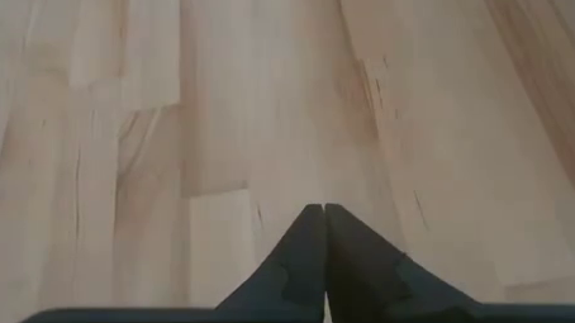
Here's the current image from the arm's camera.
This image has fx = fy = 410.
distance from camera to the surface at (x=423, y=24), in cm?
32.2 centimeters
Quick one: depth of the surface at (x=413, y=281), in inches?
2.6 inches
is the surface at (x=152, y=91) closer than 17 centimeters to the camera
no
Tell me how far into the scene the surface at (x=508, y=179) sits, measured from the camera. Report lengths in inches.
10.3 inches
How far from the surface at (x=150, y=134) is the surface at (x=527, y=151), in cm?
26.0 centimeters
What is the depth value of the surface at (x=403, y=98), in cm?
29.4 centimeters
